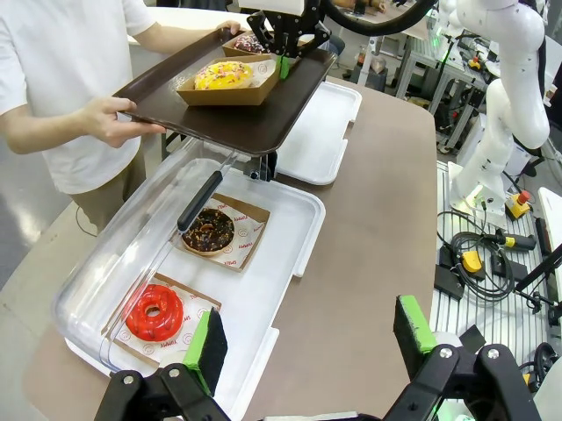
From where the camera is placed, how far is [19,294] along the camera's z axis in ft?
3.941

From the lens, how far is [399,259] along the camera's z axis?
0.579 meters

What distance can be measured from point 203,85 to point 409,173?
53.9cm

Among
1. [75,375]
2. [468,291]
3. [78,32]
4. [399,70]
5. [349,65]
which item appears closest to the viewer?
[75,375]

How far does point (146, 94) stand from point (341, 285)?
1.545ft

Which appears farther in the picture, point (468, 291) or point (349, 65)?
point (349, 65)

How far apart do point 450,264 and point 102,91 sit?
933mm

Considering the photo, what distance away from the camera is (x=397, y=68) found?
2553 mm

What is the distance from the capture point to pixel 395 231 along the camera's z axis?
62.0 cm

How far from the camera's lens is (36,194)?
1573mm

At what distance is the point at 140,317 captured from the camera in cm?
40.8

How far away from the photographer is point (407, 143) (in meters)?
0.824

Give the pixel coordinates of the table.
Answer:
(368, 237)

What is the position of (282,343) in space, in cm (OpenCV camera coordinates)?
(0.2, 19.4, 45.6)

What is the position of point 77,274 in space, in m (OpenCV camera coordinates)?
(-0.330, 0.096, 0.439)

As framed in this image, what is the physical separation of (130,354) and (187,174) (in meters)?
0.359

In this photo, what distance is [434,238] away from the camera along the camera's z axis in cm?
62.1

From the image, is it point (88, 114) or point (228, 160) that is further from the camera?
point (228, 160)
